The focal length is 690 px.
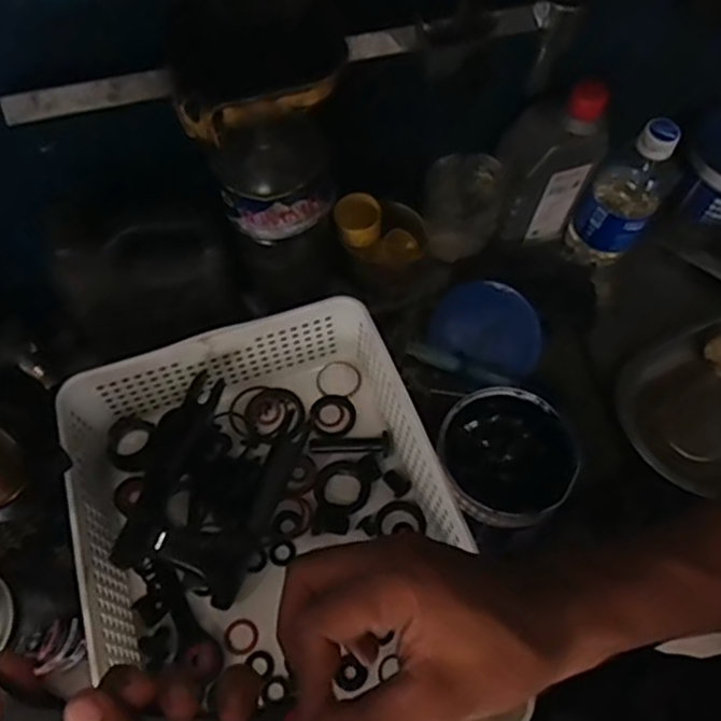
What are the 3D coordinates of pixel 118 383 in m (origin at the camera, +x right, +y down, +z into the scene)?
(-0.190, 0.018, 0.540)

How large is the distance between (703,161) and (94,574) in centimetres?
63.5

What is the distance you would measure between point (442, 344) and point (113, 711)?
0.406 meters

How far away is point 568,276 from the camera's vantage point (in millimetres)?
671

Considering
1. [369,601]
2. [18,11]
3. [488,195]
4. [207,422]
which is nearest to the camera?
[369,601]

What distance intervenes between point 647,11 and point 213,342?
1.347ft

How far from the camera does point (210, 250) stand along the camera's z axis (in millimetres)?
502

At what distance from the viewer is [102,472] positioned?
55.1 cm

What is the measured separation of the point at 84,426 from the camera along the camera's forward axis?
0.543 meters

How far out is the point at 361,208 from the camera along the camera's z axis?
0.595m

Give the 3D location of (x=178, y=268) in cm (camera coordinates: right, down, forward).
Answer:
(-13.2, -6.6, 49.6)

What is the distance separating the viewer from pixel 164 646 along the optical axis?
493 mm

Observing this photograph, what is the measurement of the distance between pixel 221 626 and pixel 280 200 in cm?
31.1

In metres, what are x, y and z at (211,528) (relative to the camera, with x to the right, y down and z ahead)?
(-0.117, 0.132, 0.538)

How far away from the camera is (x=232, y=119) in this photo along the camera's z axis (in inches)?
14.43

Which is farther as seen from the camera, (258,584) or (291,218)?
(258,584)

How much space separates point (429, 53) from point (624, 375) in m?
0.348

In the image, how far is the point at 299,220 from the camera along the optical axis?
47.0cm

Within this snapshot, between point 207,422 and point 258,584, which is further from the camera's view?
point 207,422

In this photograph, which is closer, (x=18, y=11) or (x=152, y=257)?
(x=18, y=11)

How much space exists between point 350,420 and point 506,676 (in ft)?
1.019

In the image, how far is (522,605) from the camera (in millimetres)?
303

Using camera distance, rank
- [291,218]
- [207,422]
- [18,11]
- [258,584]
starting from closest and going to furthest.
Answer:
[18,11] → [291,218] → [258,584] → [207,422]
